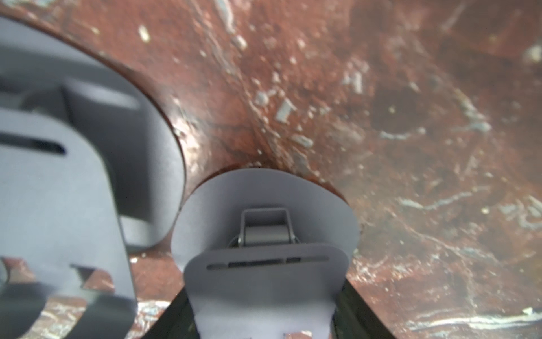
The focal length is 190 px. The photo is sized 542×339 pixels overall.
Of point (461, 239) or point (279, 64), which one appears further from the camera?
point (461, 239)

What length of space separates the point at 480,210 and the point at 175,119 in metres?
0.133

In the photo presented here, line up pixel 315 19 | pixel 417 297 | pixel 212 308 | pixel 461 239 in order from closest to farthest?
pixel 315 19, pixel 212 308, pixel 461 239, pixel 417 297

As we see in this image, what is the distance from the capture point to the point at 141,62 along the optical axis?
2.18 inches

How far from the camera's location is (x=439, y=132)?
0.223 feet

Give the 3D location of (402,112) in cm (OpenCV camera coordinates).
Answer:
(4.6, -1.7, 6.4)

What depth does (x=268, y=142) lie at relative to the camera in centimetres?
6.8

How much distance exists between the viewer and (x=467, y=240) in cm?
9.5

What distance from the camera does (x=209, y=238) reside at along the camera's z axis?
8.4cm

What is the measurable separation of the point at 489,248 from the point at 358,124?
0.340 ft

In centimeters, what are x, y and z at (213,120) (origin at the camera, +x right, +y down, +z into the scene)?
(-1.8, -1.4, 6.4)

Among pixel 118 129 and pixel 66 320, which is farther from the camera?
pixel 66 320

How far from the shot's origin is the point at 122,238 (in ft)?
0.204

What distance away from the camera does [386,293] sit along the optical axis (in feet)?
0.377

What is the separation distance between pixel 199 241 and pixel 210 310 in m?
0.025

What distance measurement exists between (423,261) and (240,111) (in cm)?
11.9

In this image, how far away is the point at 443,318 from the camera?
13.1 centimetres
